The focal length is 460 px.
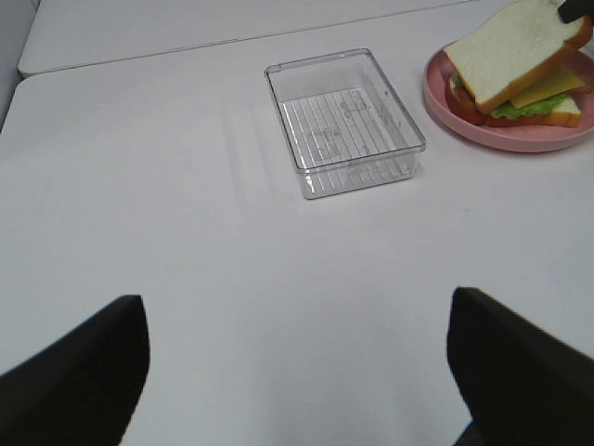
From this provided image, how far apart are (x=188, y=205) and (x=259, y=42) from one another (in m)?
0.327

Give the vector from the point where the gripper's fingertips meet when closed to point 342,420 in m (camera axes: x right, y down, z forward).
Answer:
(0.034, 0.126, 0.214)

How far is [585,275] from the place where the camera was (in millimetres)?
401

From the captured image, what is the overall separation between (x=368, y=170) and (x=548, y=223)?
0.576ft

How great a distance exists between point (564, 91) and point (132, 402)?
55.2cm

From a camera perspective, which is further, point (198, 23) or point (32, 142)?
point (198, 23)

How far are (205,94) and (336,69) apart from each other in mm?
177

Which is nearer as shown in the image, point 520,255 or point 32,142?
point 520,255

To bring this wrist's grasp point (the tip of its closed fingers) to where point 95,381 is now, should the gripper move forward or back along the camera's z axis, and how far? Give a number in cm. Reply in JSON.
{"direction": "back", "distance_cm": 2.9}

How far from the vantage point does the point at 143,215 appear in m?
0.478

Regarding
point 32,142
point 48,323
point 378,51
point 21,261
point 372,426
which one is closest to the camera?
point 372,426

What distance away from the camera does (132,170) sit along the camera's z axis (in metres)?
0.523

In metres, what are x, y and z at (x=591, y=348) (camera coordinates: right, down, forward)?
(0.230, 0.113, 0.358)

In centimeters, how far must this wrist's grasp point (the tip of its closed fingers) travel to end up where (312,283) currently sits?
29.4

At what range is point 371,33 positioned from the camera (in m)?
0.689

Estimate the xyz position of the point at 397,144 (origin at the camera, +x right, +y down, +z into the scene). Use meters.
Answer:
(0.115, -0.066, 0.517)

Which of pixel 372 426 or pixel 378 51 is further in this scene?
pixel 378 51

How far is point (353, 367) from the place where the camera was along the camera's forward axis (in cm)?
35.9

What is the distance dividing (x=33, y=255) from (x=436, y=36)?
1.934ft

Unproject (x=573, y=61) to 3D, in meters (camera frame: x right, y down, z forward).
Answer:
(0.341, -0.173, 0.569)

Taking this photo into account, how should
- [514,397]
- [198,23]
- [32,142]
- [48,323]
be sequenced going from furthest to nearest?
[198,23]
[32,142]
[48,323]
[514,397]

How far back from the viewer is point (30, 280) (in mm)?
432

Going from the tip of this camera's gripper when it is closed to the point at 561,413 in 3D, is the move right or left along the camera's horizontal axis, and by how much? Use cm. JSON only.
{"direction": "right", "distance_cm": 4.3}

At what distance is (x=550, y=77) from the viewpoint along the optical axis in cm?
52.1

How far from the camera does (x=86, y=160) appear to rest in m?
0.539

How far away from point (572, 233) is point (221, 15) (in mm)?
600

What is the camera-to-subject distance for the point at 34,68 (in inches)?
26.74
